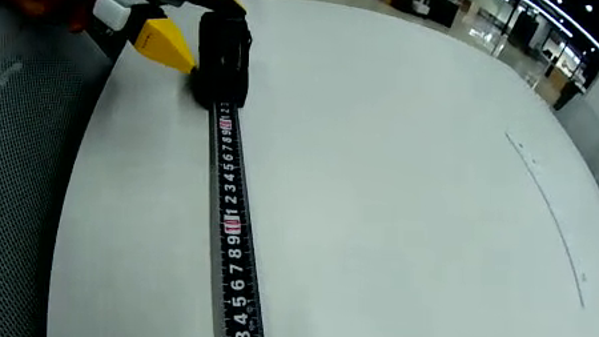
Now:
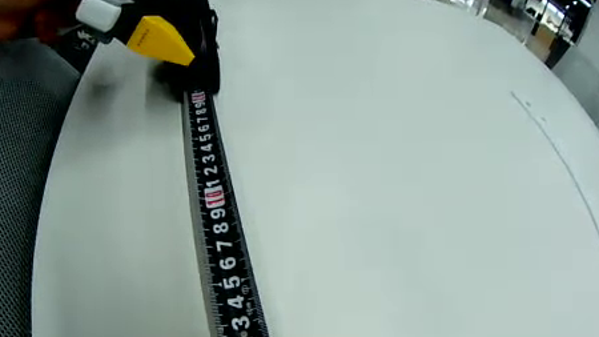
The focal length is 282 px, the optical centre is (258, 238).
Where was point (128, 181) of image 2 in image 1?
[153, 180]
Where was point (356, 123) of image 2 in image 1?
[362, 152]
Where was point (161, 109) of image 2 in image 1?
[191, 116]
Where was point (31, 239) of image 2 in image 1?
[50, 220]
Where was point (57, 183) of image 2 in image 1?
[83, 171]
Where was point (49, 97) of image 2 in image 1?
[78, 86]
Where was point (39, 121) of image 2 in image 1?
[66, 109]
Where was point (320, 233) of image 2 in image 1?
[321, 247]
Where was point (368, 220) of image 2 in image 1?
[363, 240]
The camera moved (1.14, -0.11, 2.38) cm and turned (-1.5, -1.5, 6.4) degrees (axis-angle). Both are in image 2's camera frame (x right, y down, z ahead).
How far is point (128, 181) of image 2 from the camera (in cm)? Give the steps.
Match in image 1: (153, 180)
Lens distortion: too large to triangulate
Depth by eye ≈ 18.1 cm
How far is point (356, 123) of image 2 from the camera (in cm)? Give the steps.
Match in image 1: (362, 152)
Lens distortion: too large to triangulate
Depth by eye ≈ 19.8 cm
